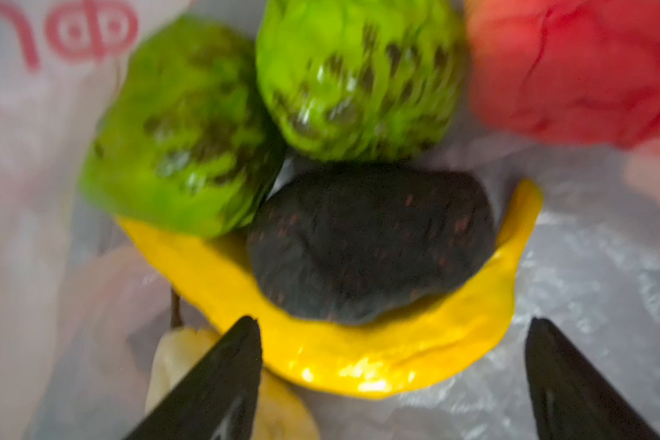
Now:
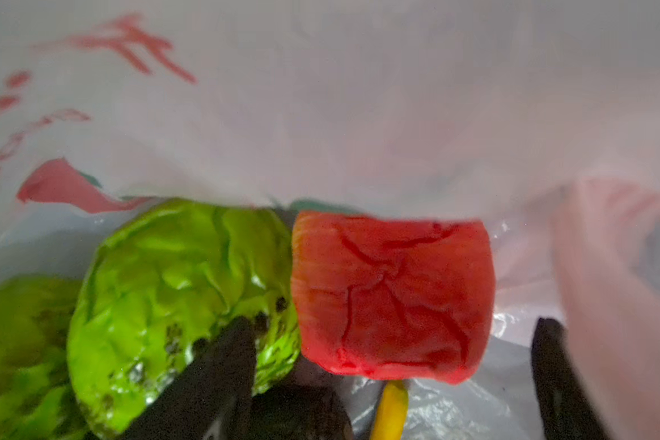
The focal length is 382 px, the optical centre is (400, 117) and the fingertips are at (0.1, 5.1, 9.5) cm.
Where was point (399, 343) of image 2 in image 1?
[594, 82]
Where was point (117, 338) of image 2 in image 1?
[315, 30]
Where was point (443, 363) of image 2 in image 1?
[644, 102]
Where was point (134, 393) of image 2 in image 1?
[329, 84]
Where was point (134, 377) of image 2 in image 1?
[330, 69]
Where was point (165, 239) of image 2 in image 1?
out of view
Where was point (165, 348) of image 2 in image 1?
[362, 45]
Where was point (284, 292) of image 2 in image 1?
[459, 38]
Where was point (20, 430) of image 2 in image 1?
[220, 105]
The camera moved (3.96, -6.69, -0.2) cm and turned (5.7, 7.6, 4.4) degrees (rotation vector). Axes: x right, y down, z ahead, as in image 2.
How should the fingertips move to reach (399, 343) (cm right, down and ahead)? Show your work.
In image 1: (594, 82)
Lens distortion: small
With the camera's turn undone = (594, 82) rotated by (-5.7, -7.6, -4.4) degrees = (531, 109)
Disparity in y = 109 - 343 = -234 px
Pixels from centre = 109 - 117 = -8 px
Depth = (focal length · move down - pixels from centre · move ahead) / disparity = (382 · (-6.69) - (-8) · (-0.2)) / (-234) = (-2555.58 - 1.6) / (-234) = -2557.18 / (-234) = 10.9 cm
Right of the camera ≈ 0.0 cm
Down from the camera ≈ 6.0 cm
From the fingertips = (right, down, depth) - fingertips = (0.0, 6.0, 10.9) - (0.1, 5.1, 9.5) = (-0.1, 0.9, 1.4) cm
If I closed now, would that point be between the fingertips? maybe
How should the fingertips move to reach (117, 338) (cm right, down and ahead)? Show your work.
In image 1: (315, 30)
Lens distortion: small
With the camera's turn undone = (315, 30) rotated by (-5.7, -7.6, -4.4) degrees = (257, 75)
Disparity in y = 75 - 338 = -263 px
Pixels from centre = 75 - 117 = -42 px
Depth = (focal length · move down - pixels from centre · move ahead) / disparity = (382 · (-6.69) - (-42) · (-0.2)) / (-263) = (-2555.58 - 8.4) / (-263) = -2563.98 / (-263) = 9.7 cm
Right of the camera ≈ -7.1 cm
Down from the camera ≈ 5.3 cm
From the fingertips = (right, down, depth) - fingertips = (-7.1, 5.3, 9.7) - (0.1, 5.1, 9.5) = (-7.2, 0.2, 0.2) cm
If I closed now, would that point be between the fingertips? no
